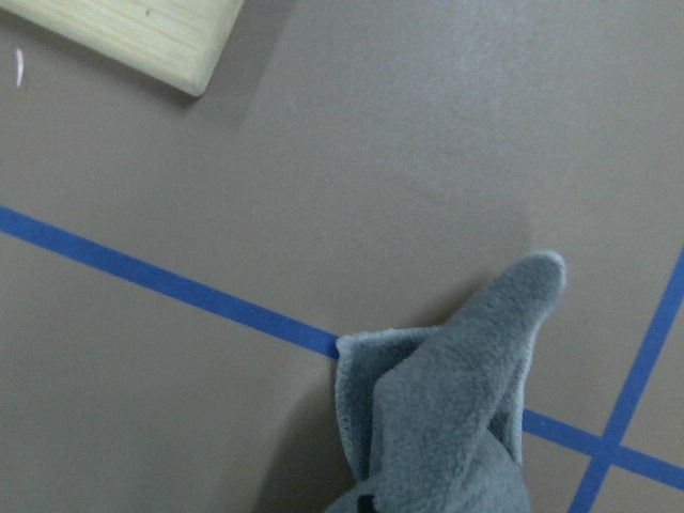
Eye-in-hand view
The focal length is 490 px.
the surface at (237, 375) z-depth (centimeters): 21
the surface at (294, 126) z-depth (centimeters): 21
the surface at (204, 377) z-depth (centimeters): 21
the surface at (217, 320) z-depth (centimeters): 21
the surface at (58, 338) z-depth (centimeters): 21
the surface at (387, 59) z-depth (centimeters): 21
